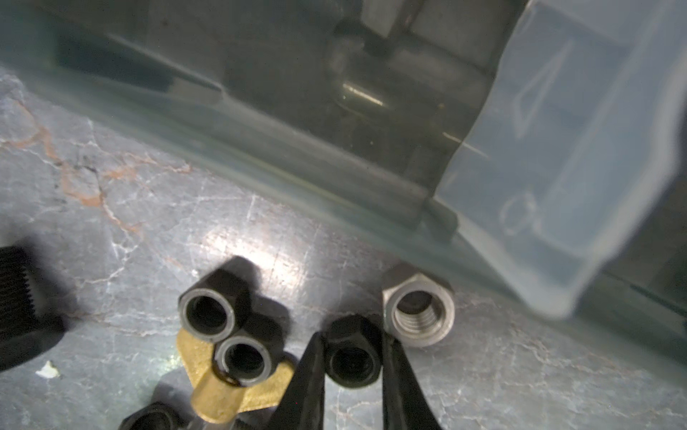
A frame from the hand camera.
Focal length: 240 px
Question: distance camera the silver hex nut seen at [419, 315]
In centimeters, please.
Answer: 9.0 centimeters from the camera.

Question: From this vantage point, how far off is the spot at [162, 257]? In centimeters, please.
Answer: Its depth is about 9.4 centimeters.

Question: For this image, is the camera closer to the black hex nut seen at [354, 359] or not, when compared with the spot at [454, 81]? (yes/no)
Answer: No.

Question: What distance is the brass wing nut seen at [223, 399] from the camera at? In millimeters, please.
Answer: The camera is 88 millimeters from the brass wing nut seen at [223, 399].

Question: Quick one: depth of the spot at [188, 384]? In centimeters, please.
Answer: Estimated at 10.8 centimeters.

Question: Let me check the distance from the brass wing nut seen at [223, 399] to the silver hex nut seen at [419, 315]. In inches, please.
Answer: Around 3.0 inches.

